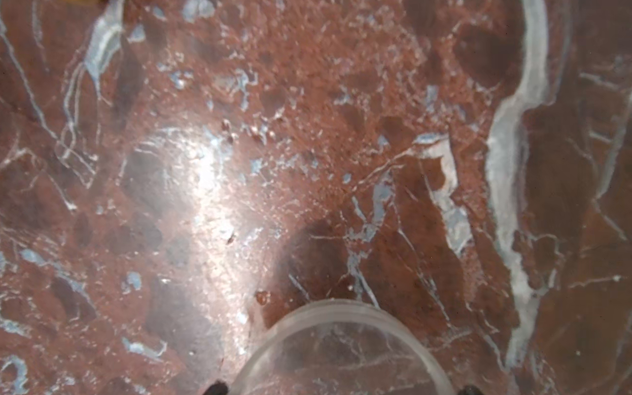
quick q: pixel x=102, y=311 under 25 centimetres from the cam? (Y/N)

Y.

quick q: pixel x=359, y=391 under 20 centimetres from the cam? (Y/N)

Y.

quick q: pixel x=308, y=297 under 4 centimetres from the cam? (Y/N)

N.

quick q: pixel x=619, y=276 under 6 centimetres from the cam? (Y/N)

N.

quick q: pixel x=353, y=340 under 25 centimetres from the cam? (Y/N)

Y.

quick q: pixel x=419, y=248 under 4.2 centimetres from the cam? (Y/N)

N.

